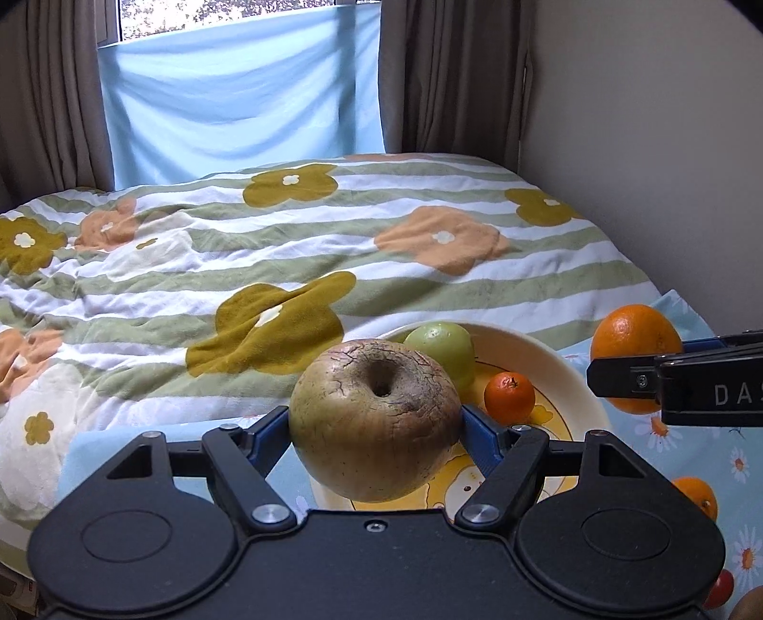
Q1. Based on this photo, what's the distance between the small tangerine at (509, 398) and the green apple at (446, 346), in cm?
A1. 5.6 cm

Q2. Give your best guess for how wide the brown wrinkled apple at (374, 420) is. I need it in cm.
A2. 6.4 cm

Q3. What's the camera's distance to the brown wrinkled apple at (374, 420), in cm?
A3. 11.7 cm

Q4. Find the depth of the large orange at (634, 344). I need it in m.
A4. 0.133 m

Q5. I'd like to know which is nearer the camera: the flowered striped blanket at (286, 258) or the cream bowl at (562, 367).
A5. The cream bowl

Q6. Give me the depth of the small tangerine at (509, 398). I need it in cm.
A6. 22.3 cm

